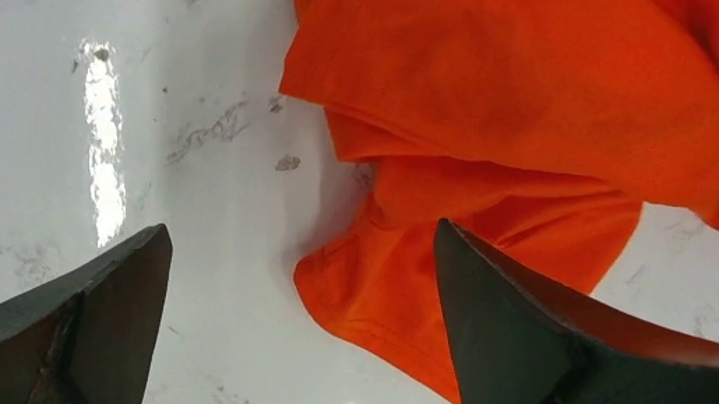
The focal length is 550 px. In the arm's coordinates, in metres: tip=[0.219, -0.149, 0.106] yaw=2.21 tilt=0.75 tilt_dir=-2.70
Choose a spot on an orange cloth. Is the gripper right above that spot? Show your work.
Orange cloth: at (518, 2)
Spot straight below the gripper: (264, 185)
Error right in the image ~ 0.090 m
Error up in the image ~ 0.073 m
Image right, in the arm's axes = (cos(yaw), sin(yaw)) = (cos(2.21), sin(2.21)) = (-0.597, 0.803)
Image up, in the arm's axes = (-sin(yaw), cos(yaw)) = (-0.803, -0.597)
Move = error right * image right + error up * image up = 0.090 * (-0.597, 0.803) + 0.073 * (-0.803, -0.597) = (-0.112, 0.029) m
New position = tip + move = (0.219, -0.149) + (-0.112, 0.029) = (0.107, -0.120) m
Length of the move = sqrt((-0.112)**2 + 0.029**2) = 0.116 m
Lined up (within 0.02 m)? 0.116 >= 0.02, so no
